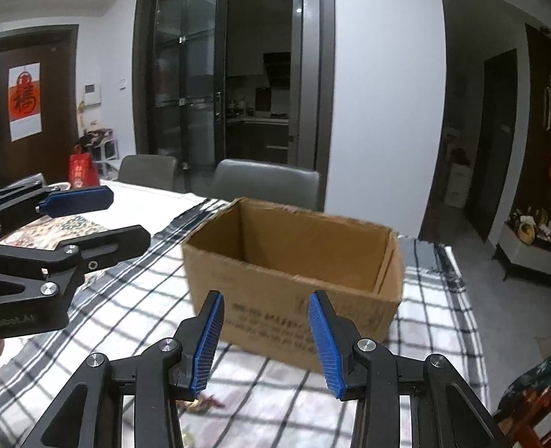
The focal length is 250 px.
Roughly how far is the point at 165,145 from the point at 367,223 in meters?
1.949

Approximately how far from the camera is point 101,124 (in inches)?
71.53

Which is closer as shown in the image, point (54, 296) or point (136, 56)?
point (54, 296)

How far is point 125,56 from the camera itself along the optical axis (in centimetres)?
147.9

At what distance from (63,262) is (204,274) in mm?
186

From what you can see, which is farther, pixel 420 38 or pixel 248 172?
pixel 420 38

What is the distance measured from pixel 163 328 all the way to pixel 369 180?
1253 mm

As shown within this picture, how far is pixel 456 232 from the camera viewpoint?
2182 millimetres

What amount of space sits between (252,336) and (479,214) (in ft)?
10.197

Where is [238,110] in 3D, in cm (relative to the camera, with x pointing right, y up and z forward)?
(-56.0, 176.2, 364.7)

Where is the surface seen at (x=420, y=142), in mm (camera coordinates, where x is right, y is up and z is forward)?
(753, 419, 1109)

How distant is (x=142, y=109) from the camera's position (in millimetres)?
1720

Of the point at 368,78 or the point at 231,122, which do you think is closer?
the point at 368,78

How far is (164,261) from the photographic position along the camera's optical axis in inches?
18.70

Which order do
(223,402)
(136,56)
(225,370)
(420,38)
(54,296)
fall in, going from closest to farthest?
(54,296) < (223,402) < (225,370) < (420,38) < (136,56)

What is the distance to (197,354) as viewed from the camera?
0.075 meters

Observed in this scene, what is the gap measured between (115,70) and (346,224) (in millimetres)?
2336

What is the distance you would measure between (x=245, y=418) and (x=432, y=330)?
309mm

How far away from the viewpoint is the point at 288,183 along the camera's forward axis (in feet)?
2.431

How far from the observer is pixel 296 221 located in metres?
0.356

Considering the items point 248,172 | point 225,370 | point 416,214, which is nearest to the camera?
point 225,370

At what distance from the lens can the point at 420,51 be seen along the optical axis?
89.8cm

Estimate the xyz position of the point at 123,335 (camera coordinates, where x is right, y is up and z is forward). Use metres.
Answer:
(-0.225, -0.166, 0.301)
